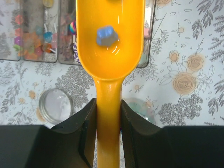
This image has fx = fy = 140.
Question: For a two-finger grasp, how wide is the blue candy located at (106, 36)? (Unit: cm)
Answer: 2cm

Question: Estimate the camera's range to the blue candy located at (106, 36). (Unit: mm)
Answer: 120mm

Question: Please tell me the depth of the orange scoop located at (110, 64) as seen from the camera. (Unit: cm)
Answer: 12cm

